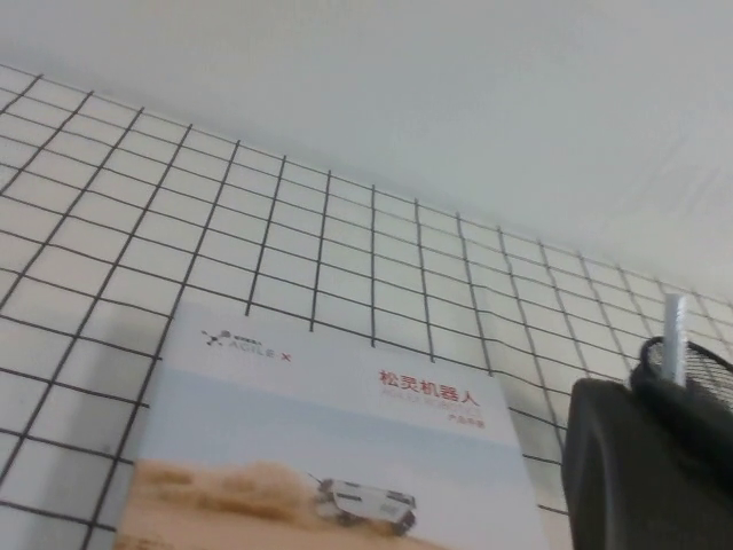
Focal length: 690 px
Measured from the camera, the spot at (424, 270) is 632 mm away.
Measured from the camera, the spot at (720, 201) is 736 mm away.
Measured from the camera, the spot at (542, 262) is 720 mm away.
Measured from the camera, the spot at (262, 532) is 314 mm away.
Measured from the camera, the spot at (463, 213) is 753 mm away.
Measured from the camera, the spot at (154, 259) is 521 mm away.
